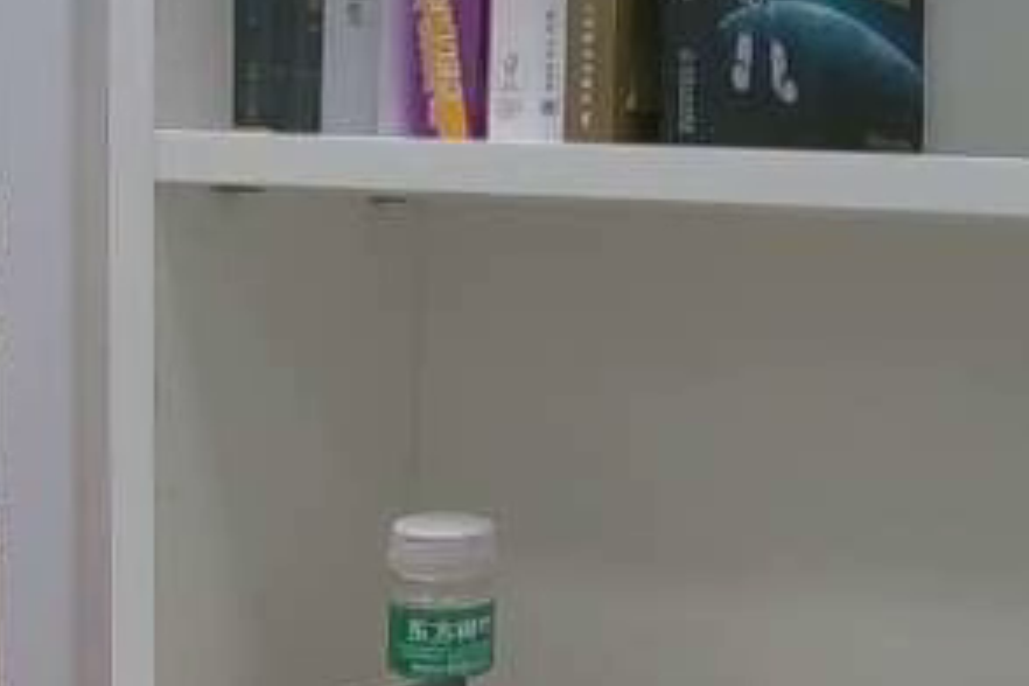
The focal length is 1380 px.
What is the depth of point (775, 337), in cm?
69.1
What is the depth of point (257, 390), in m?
0.57
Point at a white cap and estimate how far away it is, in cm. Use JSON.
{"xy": [428, 544], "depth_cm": 50.7}
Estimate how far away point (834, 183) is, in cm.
44.2
